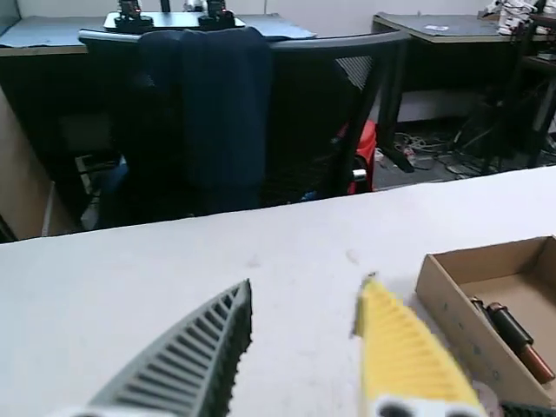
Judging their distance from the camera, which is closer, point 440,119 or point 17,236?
point 17,236

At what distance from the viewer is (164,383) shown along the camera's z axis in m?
0.082

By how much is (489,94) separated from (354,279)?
2.218 metres

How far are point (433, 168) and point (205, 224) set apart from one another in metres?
1.687

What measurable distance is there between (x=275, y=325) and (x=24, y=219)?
3.288ft

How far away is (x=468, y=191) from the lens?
0.550 m

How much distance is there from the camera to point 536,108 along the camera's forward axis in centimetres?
199.1

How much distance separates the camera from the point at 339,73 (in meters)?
0.589

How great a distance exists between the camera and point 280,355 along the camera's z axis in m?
0.334

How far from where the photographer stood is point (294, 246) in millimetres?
447

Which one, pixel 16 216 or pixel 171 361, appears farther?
pixel 16 216

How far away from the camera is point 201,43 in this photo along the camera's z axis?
0.451 m

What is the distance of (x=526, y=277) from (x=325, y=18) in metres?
1.799

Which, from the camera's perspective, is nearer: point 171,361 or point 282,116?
point 171,361

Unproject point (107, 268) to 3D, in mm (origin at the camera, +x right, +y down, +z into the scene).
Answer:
(-182, 61, 418)

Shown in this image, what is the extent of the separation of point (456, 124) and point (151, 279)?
234.8 cm

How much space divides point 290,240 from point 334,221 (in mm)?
67

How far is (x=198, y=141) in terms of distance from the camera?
485 mm

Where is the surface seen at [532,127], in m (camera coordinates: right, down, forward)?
(1.300, -0.427, 2.012)

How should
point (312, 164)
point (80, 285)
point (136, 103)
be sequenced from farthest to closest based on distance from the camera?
point (312, 164) > point (136, 103) > point (80, 285)

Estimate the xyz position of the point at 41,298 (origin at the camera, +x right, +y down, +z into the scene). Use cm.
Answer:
(-23.2, 8.5, 38.3)

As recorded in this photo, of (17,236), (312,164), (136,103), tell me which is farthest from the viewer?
(17,236)

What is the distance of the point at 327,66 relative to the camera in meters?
0.561
